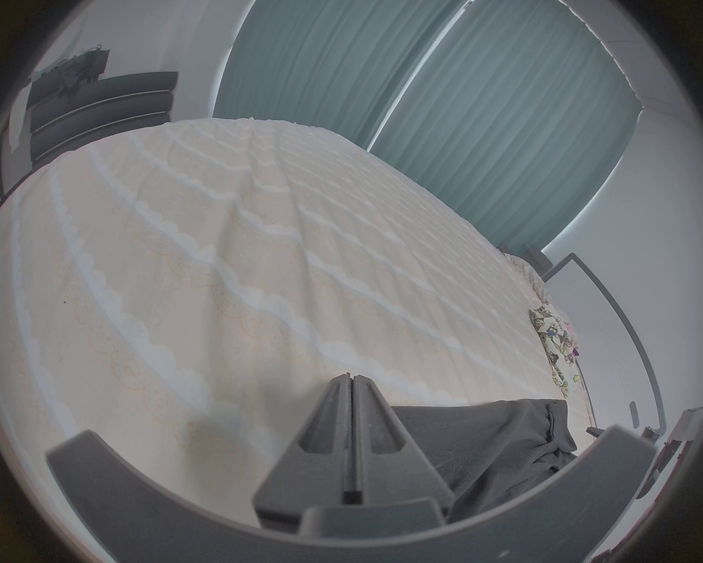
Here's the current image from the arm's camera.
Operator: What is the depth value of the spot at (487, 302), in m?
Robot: 0.367 m
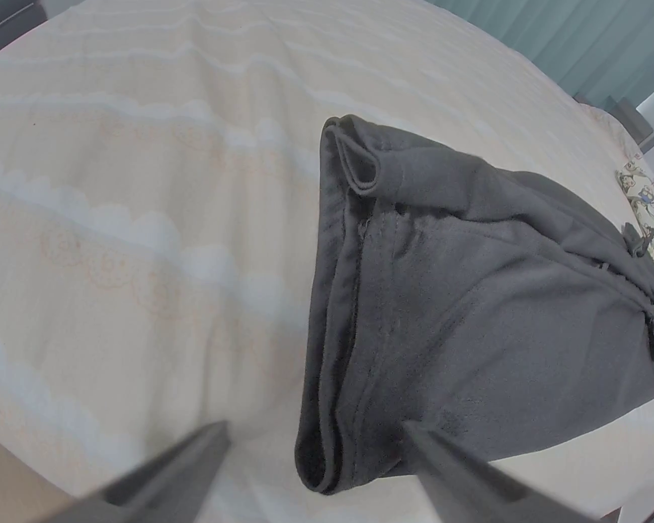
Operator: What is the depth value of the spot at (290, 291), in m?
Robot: 0.102 m
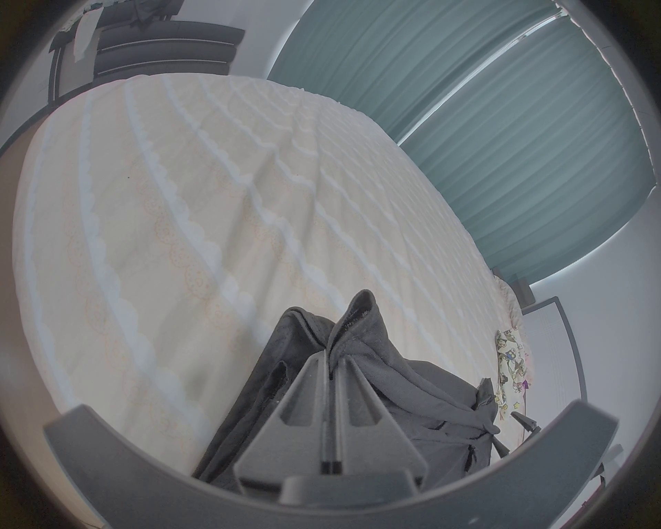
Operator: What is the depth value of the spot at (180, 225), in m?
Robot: 0.122 m
